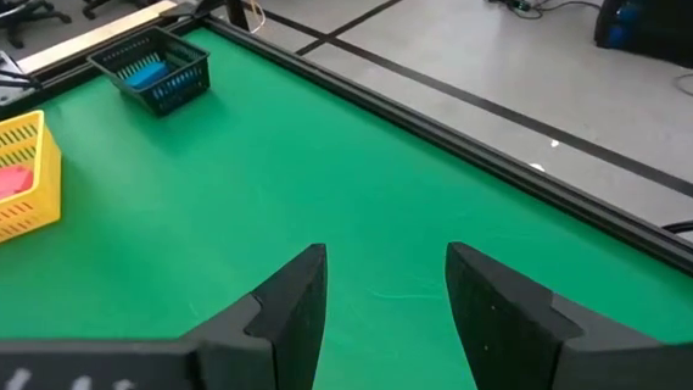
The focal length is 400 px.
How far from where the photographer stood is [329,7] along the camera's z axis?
2626mm

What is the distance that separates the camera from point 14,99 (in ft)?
1.80

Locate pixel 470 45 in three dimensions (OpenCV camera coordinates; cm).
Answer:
(68.7, -82.6, 214.5)

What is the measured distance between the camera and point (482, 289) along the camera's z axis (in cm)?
8.1

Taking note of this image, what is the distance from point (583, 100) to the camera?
5.756 ft

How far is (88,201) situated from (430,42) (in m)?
2.12

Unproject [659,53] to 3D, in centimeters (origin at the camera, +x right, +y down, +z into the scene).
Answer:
(153.7, -69.7, 189.1)

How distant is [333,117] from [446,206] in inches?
7.68

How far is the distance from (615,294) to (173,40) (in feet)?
1.98

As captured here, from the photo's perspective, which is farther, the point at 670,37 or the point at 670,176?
the point at 670,37

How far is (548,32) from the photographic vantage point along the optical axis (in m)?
2.16

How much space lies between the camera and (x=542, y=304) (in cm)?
6.9

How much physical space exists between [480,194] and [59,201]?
0.45 metres

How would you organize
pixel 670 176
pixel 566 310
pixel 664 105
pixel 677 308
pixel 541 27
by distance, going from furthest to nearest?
pixel 541 27 > pixel 664 105 > pixel 670 176 > pixel 677 308 > pixel 566 310

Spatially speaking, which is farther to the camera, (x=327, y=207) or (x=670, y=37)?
(x=670, y=37)

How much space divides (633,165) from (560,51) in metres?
0.84

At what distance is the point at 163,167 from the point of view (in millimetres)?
466

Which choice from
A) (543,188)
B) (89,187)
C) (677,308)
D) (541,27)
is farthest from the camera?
(541,27)

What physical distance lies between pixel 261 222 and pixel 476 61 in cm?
195.9

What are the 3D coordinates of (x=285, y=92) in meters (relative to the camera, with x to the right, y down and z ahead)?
(-0.085, -0.144, 0.545)

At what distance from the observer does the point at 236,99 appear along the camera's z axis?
544 mm

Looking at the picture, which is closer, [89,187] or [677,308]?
[677,308]

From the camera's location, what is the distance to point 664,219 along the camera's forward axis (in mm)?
1301
